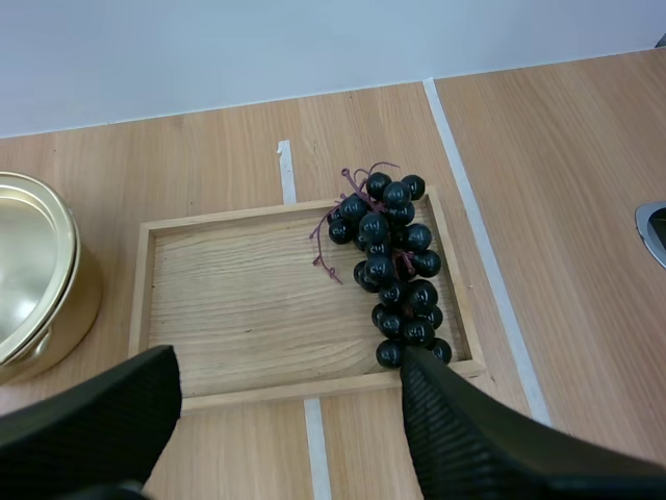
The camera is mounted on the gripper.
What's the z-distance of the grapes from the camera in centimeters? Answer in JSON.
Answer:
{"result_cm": 28.0}
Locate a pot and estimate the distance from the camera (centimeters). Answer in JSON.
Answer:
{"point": [36, 276], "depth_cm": 28.0}
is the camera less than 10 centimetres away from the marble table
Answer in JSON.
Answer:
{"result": null}
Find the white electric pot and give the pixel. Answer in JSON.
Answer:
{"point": null}
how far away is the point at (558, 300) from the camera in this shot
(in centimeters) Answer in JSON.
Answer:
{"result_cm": 32.8}
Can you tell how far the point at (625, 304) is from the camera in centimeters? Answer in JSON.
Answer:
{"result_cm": 32.4}
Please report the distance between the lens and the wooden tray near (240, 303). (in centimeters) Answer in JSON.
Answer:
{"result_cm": 33.0}
